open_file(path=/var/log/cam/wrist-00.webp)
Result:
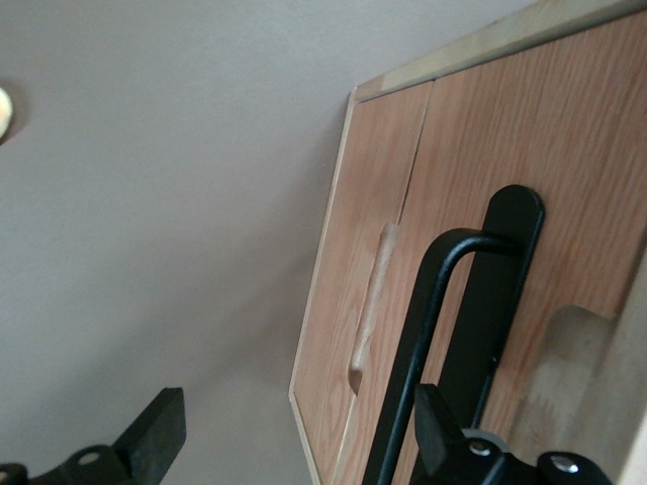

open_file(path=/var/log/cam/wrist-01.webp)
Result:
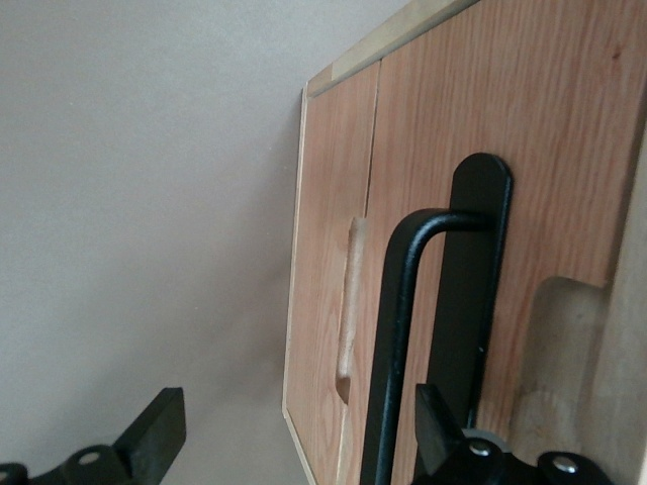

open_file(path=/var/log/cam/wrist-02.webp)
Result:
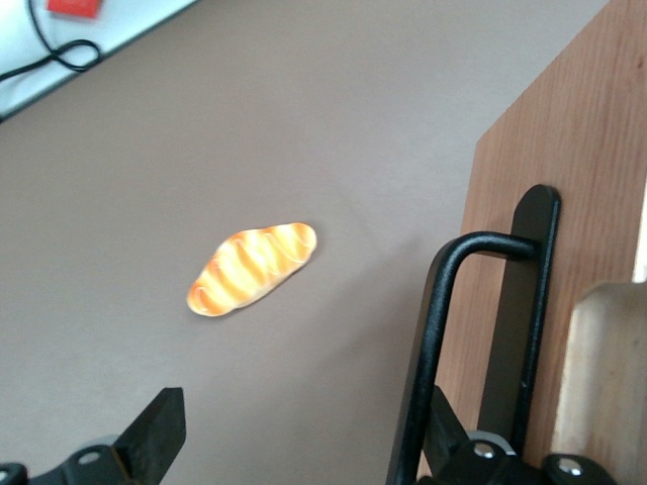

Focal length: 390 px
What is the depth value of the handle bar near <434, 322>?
13.2 cm.

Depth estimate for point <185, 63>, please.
42.3 cm.

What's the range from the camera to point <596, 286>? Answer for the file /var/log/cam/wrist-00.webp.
12.3 cm.

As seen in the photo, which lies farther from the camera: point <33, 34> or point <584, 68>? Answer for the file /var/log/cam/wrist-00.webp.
Point <33, 34>.

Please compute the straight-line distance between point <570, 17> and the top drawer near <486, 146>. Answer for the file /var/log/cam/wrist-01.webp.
4.3 cm.

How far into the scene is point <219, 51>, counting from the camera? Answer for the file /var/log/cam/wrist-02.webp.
42.3 cm.

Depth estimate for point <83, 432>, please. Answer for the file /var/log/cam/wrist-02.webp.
37.5 cm.

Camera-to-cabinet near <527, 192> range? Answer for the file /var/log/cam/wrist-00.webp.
15.0 cm.

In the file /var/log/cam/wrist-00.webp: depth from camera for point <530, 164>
15.4 cm.

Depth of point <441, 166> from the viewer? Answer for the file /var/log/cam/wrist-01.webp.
16.3 cm.

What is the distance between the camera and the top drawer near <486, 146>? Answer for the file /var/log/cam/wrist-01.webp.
14.1 cm.

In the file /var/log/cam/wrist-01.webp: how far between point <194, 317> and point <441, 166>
28.4 cm.

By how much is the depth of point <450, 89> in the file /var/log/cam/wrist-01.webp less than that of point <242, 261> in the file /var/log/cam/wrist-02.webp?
20.1 cm.

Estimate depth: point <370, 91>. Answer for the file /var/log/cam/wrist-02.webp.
41.3 cm.

